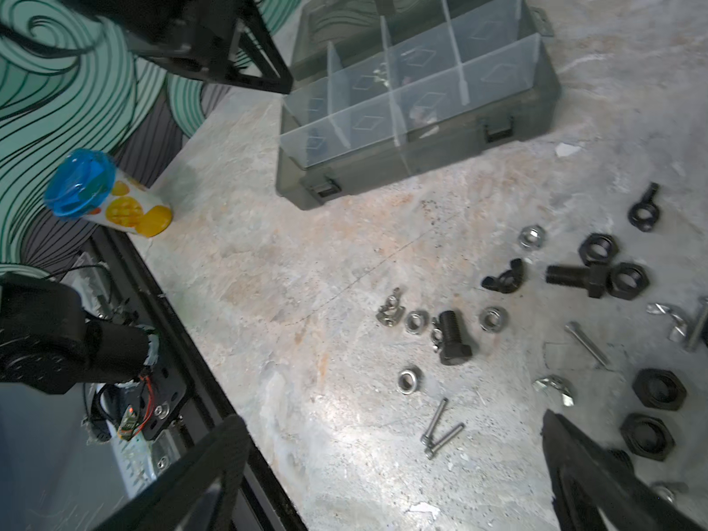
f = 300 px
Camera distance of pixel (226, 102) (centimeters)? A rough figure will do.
58
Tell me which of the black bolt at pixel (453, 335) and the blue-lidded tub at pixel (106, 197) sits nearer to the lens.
black bolt
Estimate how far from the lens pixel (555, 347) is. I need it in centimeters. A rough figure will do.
22
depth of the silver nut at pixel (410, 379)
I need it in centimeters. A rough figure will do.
26
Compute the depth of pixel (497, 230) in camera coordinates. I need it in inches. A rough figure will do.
11
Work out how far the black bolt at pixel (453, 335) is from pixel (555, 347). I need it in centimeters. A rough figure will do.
8
